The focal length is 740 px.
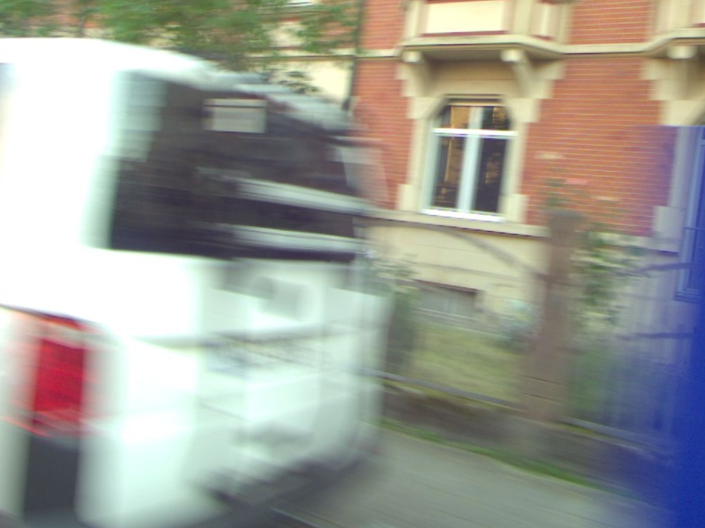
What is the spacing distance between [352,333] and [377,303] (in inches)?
13.1

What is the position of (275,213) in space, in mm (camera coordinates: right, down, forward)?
(-260, -166, 2565)

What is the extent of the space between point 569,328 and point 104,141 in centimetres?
364

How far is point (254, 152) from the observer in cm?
251

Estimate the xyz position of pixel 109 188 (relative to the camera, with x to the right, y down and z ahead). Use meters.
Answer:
(-0.70, -0.21, 2.21)

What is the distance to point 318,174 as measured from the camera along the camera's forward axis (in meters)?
3.26

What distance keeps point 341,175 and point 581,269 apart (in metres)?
2.84

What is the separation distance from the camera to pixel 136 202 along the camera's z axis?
228 centimetres

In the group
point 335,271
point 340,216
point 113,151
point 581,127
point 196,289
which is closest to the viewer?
point 113,151

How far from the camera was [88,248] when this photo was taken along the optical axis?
7.01 ft

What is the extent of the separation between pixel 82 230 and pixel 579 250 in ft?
12.1

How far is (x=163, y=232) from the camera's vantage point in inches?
92.8

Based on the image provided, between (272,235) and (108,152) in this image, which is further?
(272,235)

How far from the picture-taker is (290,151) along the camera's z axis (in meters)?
3.07

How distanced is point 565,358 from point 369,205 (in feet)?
8.24

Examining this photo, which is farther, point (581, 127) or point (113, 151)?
point (581, 127)

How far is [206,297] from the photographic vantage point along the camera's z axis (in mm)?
2410

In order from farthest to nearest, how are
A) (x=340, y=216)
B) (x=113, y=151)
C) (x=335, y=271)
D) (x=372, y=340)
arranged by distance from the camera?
(x=372, y=340), (x=335, y=271), (x=340, y=216), (x=113, y=151)

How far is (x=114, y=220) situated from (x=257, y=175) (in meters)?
0.54

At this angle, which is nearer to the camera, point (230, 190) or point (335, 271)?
point (230, 190)

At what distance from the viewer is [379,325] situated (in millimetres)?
3393

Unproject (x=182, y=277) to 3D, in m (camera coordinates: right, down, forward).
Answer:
(-0.52, 0.04, 2.34)

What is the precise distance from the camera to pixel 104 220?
218 centimetres
